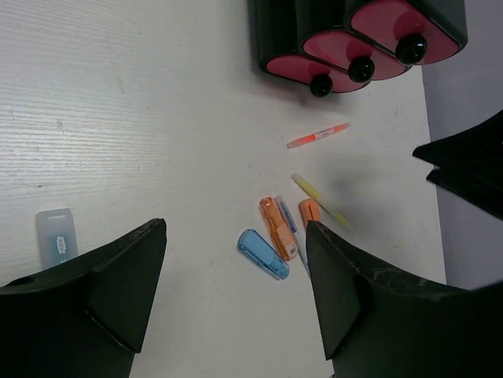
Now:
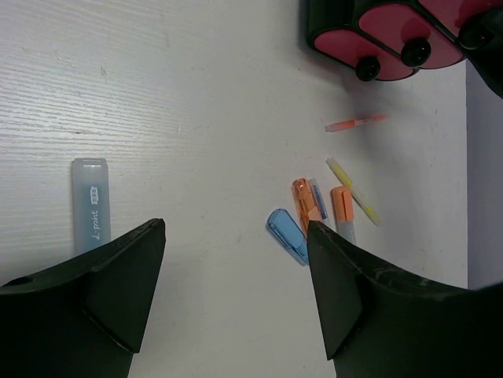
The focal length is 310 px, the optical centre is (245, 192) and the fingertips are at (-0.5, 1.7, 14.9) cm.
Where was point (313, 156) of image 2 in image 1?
[278, 174]
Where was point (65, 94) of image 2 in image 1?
[24, 151]
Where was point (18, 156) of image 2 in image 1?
out of view
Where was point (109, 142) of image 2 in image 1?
[72, 190]
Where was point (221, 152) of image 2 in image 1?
[185, 184]
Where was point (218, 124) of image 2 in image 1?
[180, 158]
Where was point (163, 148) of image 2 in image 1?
[126, 188]
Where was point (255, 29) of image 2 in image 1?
[207, 62]
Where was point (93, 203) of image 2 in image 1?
[61, 252]
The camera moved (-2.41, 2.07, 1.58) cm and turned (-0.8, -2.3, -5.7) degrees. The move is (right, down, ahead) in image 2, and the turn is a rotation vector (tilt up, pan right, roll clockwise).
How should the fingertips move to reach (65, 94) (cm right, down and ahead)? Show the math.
In image 1: (24, 151)
Lens distortion: small
Without the rotation = (24, 151) rotated by (0.8, 2.3, 5.7) degrees = (47, 127)
Shift in y = 127 - 94 = 33 px
Pixels from centre = 127 - 192 = -65 px
Depth = (focal length * move down - pixels from centre * move ahead) / shift = (310 * 2.07 - (-65) * 1.58) / 33 = (641.7 - (-102.7)) / 33 = 744.4 / 33 = 22.6 cm
Right of the camera ≈ -13.3 cm
Down from the camera ≈ -7.2 cm
From the fingertips = (right, down, depth) - fingertips = (-13.3, -7.2, 22.6) - (-0.5, 1.7, 14.9) = (-12.8, -8.9, 7.7) cm
Between the fingers? no
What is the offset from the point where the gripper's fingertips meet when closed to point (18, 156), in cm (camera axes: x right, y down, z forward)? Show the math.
In image 1: out of view, so can't triangulate
Estimated depth ≈ 20.5 cm
Right of the camera ≈ -15.3 cm
Down from the camera ≈ -2.4 cm
From the fingertips = (right, down, depth) - fingertips = (-15.3, -2.4, 20.5) - (-0.5, 1.7, 14.9) = (-14.8, -4.1, 5.6) cm
Between the fingers? no
